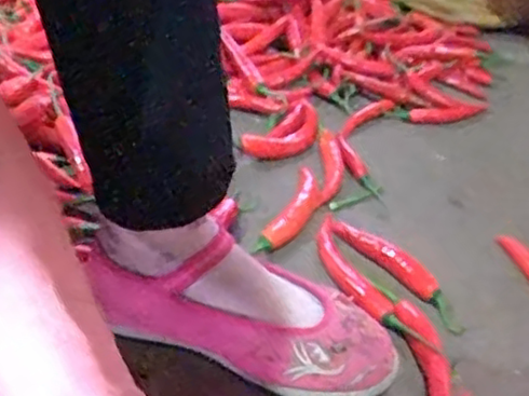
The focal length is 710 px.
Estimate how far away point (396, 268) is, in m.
0.578
